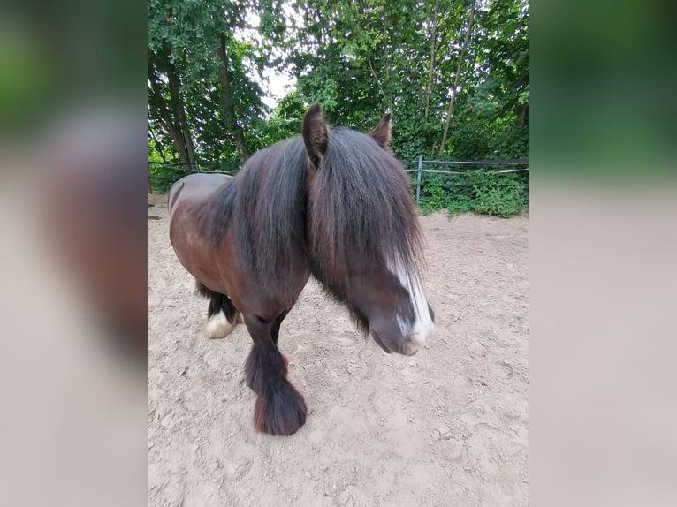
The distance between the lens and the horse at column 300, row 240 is 5.2 feet.
